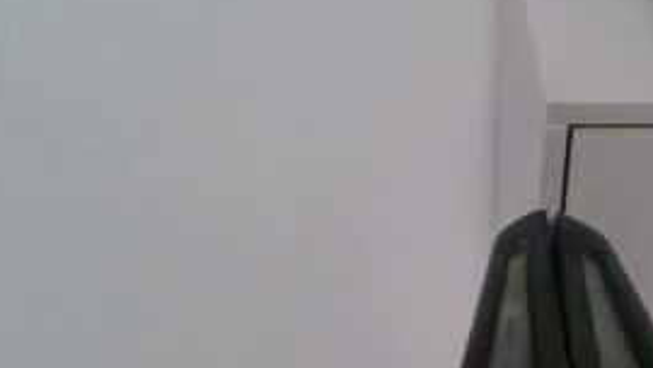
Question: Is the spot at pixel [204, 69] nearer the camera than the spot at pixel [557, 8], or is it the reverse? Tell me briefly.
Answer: Should be the spot at pixel [557, 8].

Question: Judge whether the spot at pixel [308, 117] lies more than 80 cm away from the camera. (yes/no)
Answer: No.

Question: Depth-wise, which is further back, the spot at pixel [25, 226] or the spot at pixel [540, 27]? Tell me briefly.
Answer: The spot at pixel [25, 226].

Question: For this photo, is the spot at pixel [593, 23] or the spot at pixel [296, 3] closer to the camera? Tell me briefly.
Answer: The spot at pixel [593, 23] is in front.

